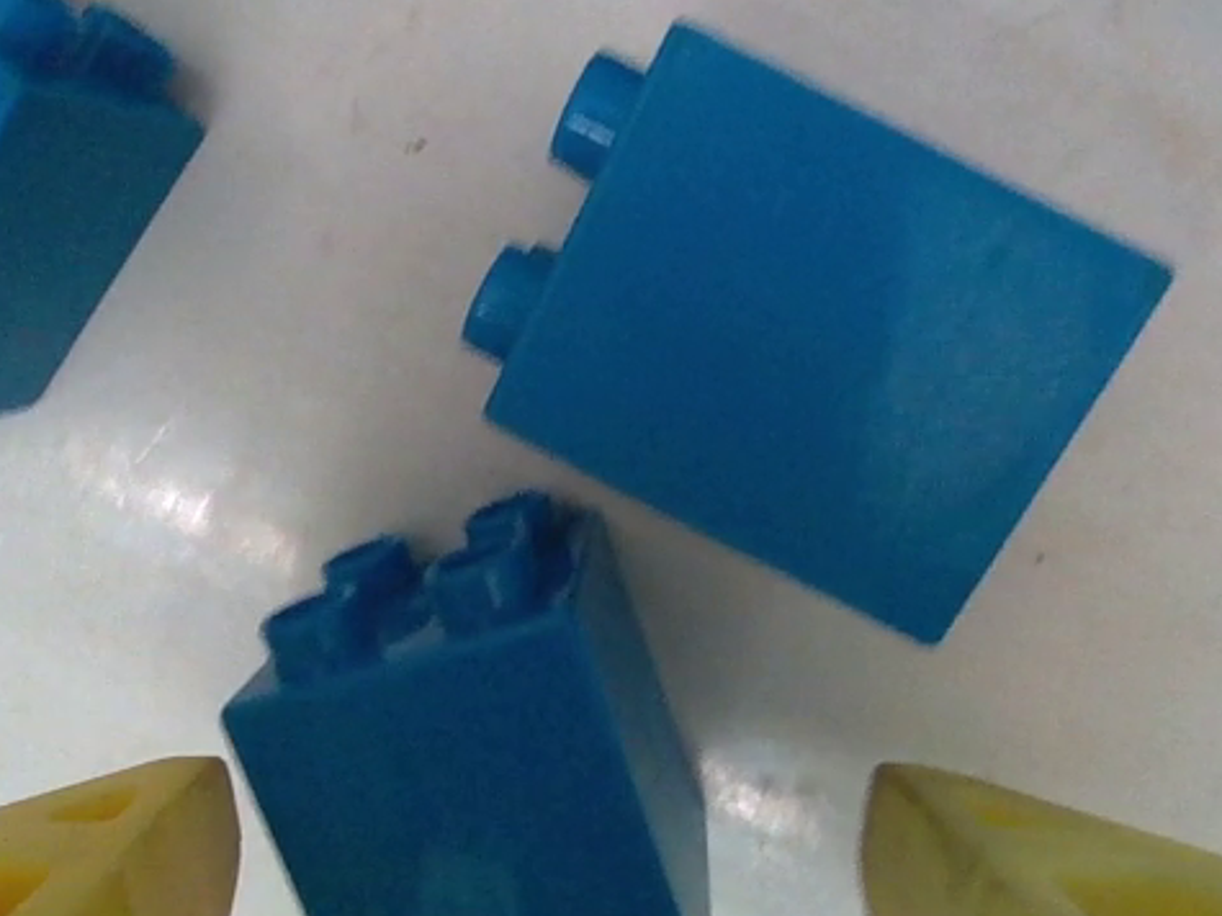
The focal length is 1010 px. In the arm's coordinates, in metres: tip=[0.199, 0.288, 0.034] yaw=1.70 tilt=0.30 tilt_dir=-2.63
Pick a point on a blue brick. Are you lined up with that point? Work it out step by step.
Blue brick: at (454, 734)
Where the gripper would land: (552, 811)
Offset right in the image ≈ -0.008 m
Offset up in the image ≈ 0.012 m
Image right, in the arm's axes = (cos(yaw), sin(yaw)) = (cos(1.70), sin(1.70)) = (-0.129, 0.992)
Image up, in the arm's axes = (-sin(yaw), cos(yaw)) = (-0.992, -0.129)
Move = offset right × image right + offset up × image up = -0.008 × (-0.129, 0.992) + 0.012 × (-0.992, -0.129) = (-0.011, -0.009) m
New position = tip + move = (0.199, 0.288) + (-0.011, -0.009) = (0.188, 0.279) m
Length of the move = √((-0.011)² + (-0.009)²) = 0.014 m
Lined up (within 0.02 m)? 0.014 < 0.02, so yes
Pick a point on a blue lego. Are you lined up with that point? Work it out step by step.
Blue lego: at (803, 333)
Where the gripper would land: (552, 811)
Offset right in the image ≈ 0.019 m
Offset up in the image ≈ 0.045 m
Image right, in the arm's axes = (cos(yaw), sin(yaw)) = (cos(1.70), sin(1.70)) = (-0.129, 0.992)
Image up, in the arm's axes = (-sin(yaw), cos(yaw)) = (-0.992, -0.129)
Move = offset right × image right + offset up × image up = 0.019 × (-0.129, 0.992) + 0.045 × (-0.992, -0.129) = (-0.047, 0.013) m
New position = tip + move = (0.199, 0.288) + (-0.047, 0.013) = (0.152, 0.301) m
Length of the move = √((-0.047)² + 0.013²) = 0.049 m
Lined up (within 0.02 m)? 0.049 ≥ 0.02, so no
